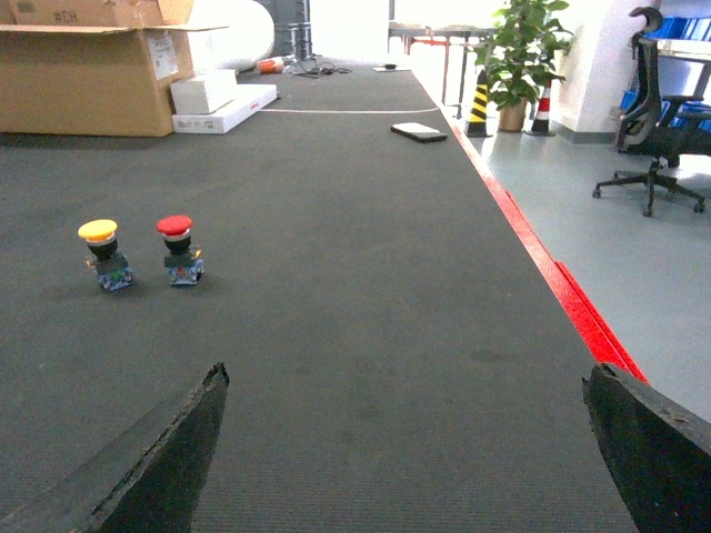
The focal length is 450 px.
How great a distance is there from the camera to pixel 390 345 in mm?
440

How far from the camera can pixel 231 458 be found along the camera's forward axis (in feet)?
1.086

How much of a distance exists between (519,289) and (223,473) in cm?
38.3

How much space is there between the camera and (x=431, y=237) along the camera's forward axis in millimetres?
662

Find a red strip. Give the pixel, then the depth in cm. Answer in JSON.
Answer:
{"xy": [561, 289], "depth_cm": 54.0}

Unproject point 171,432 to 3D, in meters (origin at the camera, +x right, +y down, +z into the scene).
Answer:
(-0.033, 0.027, 0.075)

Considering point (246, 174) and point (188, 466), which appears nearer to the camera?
point (188, 466)

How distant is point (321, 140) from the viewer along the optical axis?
1.120m

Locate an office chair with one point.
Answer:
(656, 111)

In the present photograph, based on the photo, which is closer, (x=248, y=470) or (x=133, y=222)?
(x=248, y=470)

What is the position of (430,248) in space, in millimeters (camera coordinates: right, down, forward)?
(95, -40, 629)

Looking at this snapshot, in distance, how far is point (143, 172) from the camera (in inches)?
35.62

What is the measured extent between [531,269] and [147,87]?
994mm

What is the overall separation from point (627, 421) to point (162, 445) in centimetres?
8.6

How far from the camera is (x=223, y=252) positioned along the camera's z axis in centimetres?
60.6

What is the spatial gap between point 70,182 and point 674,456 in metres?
1.010

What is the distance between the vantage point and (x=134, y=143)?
3.550 ft

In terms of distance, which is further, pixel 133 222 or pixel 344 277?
pixel 133 222

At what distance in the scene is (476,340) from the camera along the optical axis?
0.451 m
